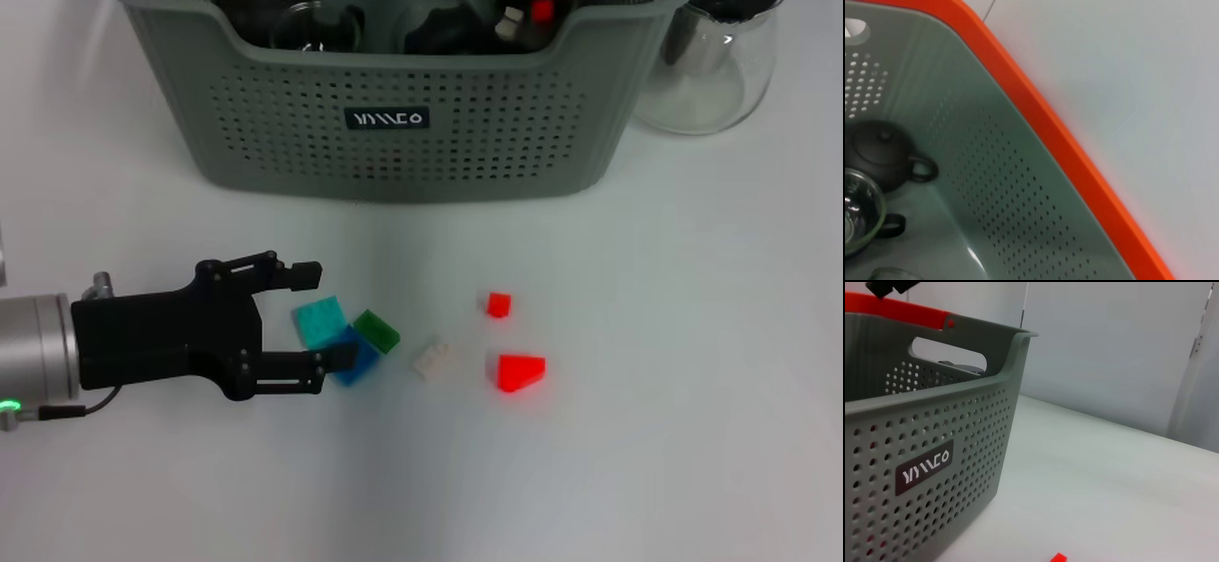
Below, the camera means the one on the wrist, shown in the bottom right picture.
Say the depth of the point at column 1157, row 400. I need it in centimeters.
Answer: 83.1 cm.
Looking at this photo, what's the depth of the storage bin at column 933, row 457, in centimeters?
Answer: 24.8 cm.
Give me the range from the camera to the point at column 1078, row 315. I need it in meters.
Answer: 0.832 m.
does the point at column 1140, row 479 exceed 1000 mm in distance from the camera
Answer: Nope.
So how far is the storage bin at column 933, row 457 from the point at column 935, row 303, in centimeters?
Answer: 41.0 cm.
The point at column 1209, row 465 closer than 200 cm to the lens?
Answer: Yep.
